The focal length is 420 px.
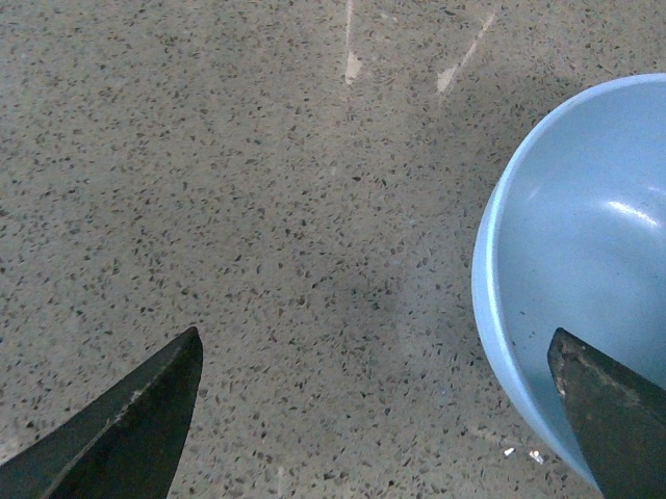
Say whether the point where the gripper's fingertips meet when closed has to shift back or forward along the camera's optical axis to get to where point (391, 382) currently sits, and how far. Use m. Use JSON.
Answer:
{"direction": "forward", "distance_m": 0.054}

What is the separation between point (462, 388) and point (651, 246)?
0.106m

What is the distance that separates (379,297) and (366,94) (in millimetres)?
93

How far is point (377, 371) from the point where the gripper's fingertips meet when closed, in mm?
59

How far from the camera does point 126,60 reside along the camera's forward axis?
18.3 centimetres

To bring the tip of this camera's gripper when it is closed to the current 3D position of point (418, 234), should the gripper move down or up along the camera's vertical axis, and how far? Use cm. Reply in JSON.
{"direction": "up", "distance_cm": 3.0}

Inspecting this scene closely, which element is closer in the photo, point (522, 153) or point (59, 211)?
point (522, 153)

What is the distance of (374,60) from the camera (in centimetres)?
19.2

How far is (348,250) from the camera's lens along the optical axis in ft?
0.548

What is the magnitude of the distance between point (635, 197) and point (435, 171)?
0.274 ft

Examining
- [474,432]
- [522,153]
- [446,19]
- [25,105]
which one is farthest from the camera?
[446,19]

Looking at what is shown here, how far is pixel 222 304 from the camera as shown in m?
0.158

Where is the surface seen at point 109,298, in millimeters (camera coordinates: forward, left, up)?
(155, 84, -16)

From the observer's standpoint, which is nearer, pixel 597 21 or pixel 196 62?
pixel 196 62

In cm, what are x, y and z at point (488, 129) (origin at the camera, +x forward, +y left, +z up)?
(18.7, -7.0, 5.7)

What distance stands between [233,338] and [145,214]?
61 millimetres

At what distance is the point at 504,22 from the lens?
204 millimetres

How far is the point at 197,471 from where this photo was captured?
14.3 centimetres

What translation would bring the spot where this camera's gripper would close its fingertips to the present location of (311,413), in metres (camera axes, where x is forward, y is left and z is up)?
(0.049, 0.017, -0.036)

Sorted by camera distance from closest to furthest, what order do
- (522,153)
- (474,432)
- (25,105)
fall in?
1. (522,153)
2. (474,432)
3. (25,105)

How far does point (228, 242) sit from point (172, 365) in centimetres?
8.6

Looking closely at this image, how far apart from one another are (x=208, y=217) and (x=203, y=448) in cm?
8.6

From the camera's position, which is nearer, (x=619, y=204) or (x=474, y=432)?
(x=474, y=432)

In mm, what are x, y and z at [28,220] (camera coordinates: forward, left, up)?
(161, 119, 14)

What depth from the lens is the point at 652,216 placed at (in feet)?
0.576

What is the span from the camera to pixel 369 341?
6.24 inches

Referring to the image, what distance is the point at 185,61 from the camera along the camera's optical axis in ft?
0.605
